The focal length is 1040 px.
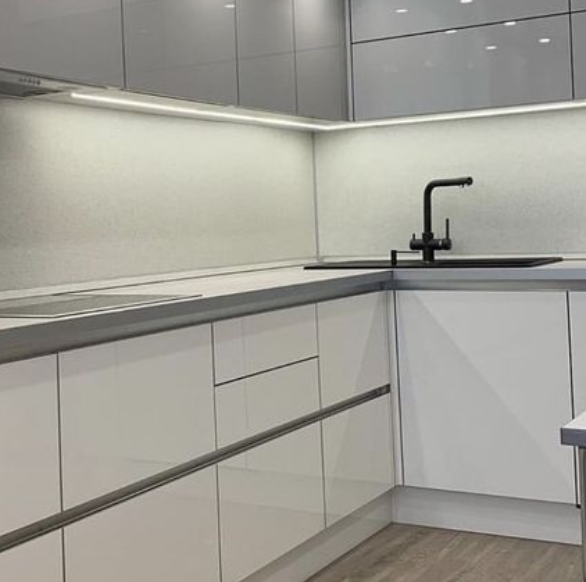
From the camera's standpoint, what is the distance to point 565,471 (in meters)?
3.52

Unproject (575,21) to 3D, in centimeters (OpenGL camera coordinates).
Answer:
(102, 98, -379)

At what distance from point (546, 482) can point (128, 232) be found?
1613mm

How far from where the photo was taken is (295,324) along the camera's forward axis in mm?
3112

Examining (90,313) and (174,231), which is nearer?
(90,313)

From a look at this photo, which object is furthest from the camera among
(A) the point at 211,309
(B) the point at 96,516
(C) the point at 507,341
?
(C) the point at 507,341

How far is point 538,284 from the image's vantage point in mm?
3520

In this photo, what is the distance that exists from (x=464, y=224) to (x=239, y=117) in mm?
1056

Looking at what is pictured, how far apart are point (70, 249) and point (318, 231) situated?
166 cm

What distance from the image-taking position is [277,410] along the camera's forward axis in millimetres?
2999

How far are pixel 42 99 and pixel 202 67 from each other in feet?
1.69

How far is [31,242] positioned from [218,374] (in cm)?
72

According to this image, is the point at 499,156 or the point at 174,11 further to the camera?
the point at 499,156

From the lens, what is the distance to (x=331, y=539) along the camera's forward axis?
11.2 ft

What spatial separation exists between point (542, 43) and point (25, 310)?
230 centimetres

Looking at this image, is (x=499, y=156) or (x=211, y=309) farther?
(x=499, y=156)

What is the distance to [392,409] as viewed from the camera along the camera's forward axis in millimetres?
3764

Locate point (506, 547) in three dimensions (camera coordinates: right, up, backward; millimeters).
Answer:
(705, -851, -3580)

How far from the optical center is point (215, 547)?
2706 millimetres

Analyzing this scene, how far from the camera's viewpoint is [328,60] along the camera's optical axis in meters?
4.05

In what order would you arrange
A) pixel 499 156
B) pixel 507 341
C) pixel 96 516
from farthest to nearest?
pixel 499 156
pixel 507 341
pixel 96 516

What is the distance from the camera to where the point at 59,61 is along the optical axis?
2.59 metres

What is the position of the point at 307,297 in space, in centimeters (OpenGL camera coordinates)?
(4, -2, -317)
